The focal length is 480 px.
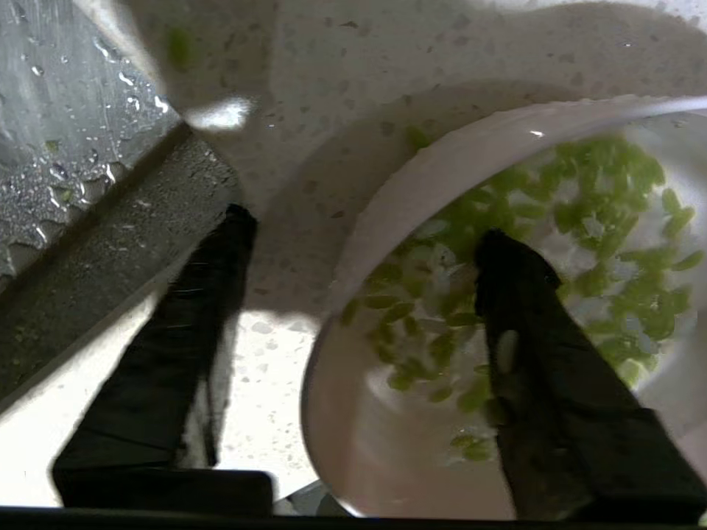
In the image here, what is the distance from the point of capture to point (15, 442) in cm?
16.2

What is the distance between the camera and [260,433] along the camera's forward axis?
0.17 meters

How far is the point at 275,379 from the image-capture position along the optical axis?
16.1 centimetres

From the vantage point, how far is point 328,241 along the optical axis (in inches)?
5.55

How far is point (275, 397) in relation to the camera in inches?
6.50

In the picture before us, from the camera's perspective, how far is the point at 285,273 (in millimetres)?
144

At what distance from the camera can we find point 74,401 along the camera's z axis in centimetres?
15.6

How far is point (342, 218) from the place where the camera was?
5.44 inches

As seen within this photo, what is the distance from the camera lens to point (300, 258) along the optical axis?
143mm
